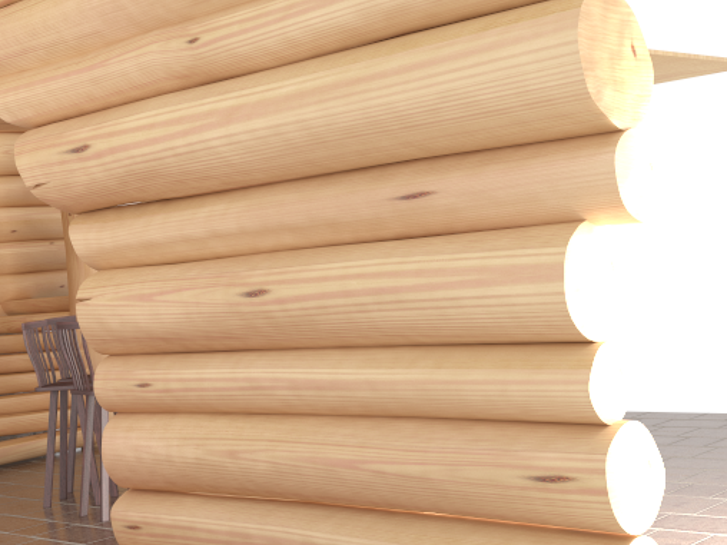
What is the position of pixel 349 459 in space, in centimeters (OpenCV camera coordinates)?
(-6, 79, 540)

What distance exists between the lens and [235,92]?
18.9 feet

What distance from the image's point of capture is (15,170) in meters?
12.9

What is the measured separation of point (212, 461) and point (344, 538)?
0.80 meters

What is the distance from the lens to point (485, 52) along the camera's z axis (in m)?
4.82

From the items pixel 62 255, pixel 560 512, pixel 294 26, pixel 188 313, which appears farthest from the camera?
pixel 62 255

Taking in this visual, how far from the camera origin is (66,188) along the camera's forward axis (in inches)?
258

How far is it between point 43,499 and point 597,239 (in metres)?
5.33

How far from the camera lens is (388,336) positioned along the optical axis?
5.33 m

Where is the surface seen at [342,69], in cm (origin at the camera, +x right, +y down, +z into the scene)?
(-9, -85, 532)

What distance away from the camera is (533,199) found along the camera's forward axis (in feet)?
16.1

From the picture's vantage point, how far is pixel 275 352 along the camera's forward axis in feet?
19.1

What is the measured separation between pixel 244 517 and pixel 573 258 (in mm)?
2134

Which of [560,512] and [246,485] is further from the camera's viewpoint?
[246,485]

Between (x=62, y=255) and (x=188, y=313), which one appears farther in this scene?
(x=62, y=255)

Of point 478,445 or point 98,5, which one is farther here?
point 98,5

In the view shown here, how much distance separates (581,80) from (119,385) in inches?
118

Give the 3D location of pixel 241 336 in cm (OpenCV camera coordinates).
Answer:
(-57, 30, 586)

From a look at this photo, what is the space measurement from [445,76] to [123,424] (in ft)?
8.74

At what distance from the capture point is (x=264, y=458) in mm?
5718

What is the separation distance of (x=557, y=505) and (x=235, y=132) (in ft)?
7.06

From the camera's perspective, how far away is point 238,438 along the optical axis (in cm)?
587

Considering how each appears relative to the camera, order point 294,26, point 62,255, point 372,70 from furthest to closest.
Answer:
1. point 62,255
2. point 294,26
3. point 372,70
